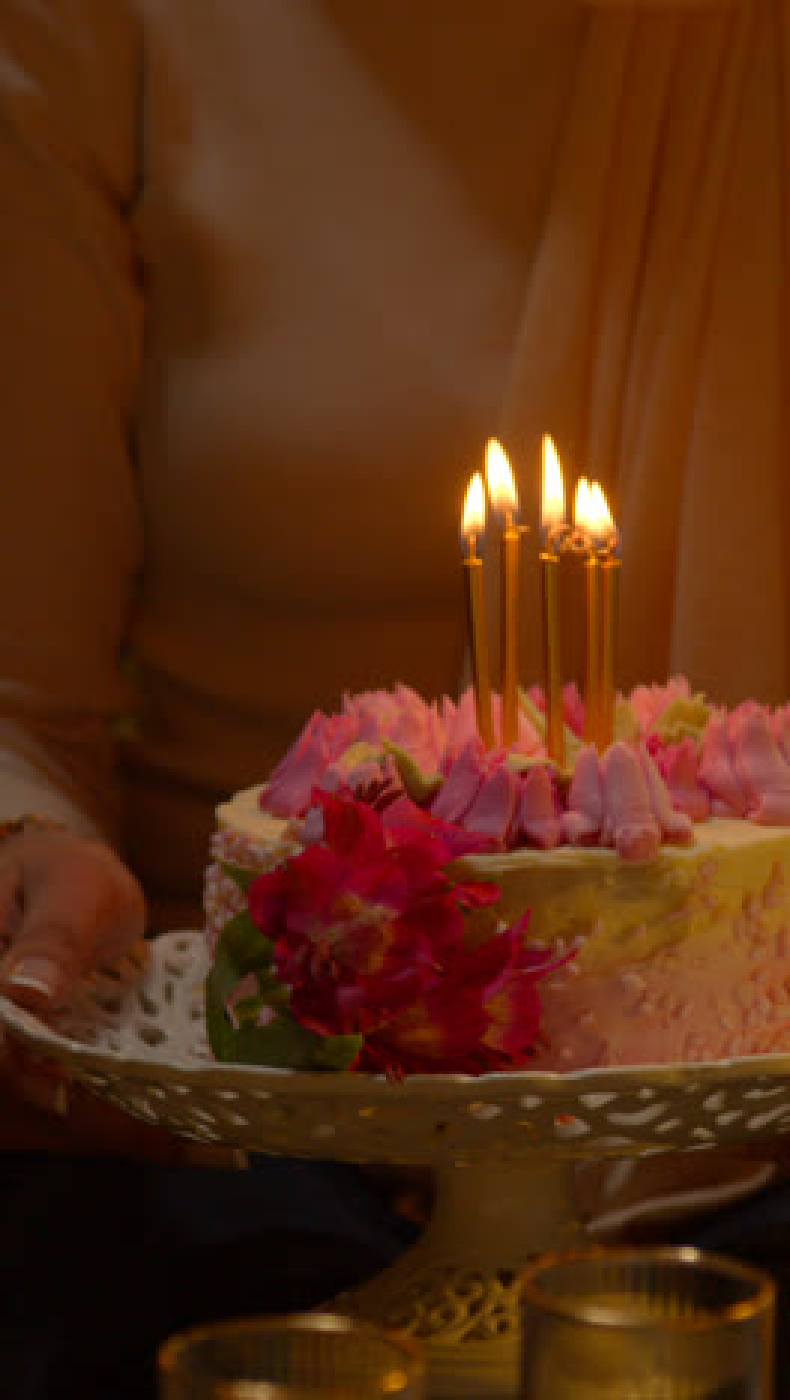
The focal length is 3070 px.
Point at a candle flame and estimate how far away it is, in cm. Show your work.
Position in the image: (552, 486)
Endpoints: (546, 435), (552, 527)
Span in pixels = √((552 − 546)² + (527 − 435)²) = 92 px
Physical span ≈ 2.7 cm
Distance from the camera = focal length × physical span / span in pixels = 3070 × 2.7 / 92 = 90.1 cm
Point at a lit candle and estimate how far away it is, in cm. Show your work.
Position in the image: (552, 596)
Endpoints: (546, 435), (555, 761)
Span in pixels = √((555 − 546)² + (761 − 435)²) = 326 px
Physical span ≈ 9.4 cm
Distance from the camera = focal length × physical span / span in pixels = 3070 × 9.4 / 326 = 88.5 cm
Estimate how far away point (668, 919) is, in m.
0.834
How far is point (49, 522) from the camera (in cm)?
115.7
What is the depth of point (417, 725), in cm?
89.6
